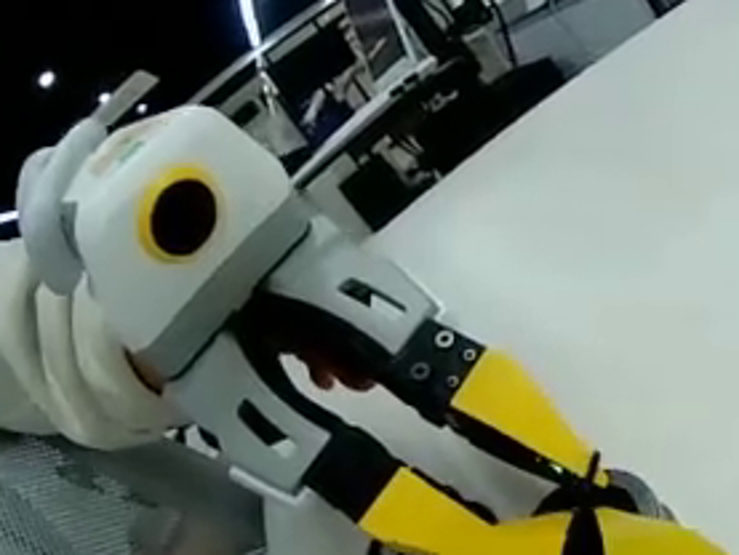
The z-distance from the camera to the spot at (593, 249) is 271 mm.
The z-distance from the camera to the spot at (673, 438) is 147 mm.
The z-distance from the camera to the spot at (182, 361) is 183 mm.
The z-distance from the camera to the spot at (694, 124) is 302 mm.
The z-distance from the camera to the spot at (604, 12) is 1935 mm.
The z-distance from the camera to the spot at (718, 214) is 214 mm.
